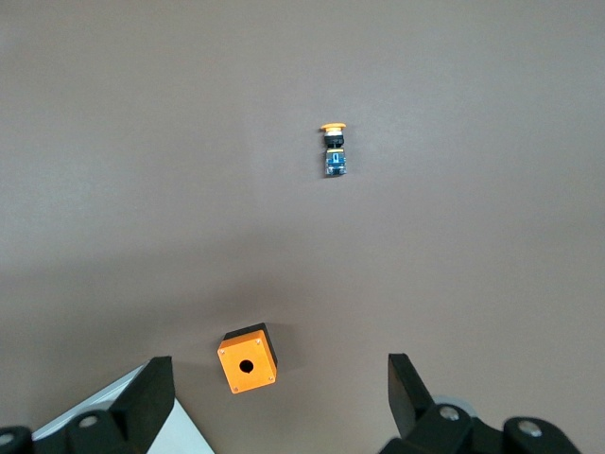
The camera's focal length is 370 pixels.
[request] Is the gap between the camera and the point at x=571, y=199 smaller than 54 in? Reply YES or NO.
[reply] YES
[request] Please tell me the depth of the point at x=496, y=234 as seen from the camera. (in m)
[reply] Depth: 0.604 m.
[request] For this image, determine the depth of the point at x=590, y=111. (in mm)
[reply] Looks like 576 mm.
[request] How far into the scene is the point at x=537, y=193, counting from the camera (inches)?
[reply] It's about 23.4 in away.
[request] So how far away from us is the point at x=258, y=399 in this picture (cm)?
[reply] The camera is 64.5 cm from the point at x=258, y=399.
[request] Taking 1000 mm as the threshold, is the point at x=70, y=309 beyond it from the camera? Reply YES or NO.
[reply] NO
